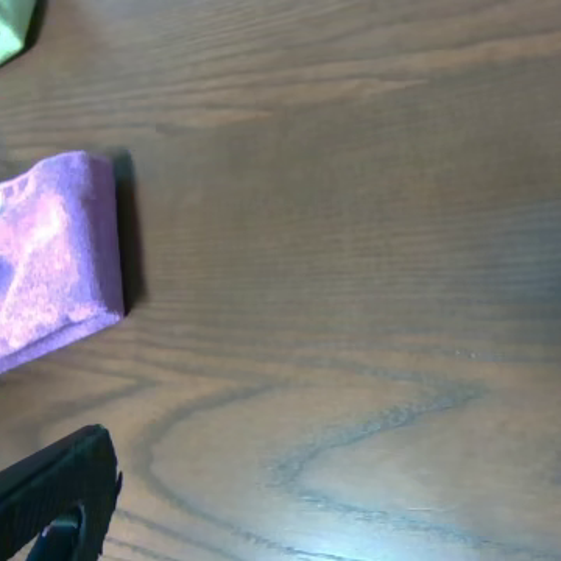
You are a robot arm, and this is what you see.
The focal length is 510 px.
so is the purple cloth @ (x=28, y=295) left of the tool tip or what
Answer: yep
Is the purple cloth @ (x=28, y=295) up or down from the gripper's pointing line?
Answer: down
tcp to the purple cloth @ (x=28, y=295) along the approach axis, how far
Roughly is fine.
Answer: 0.21 metres
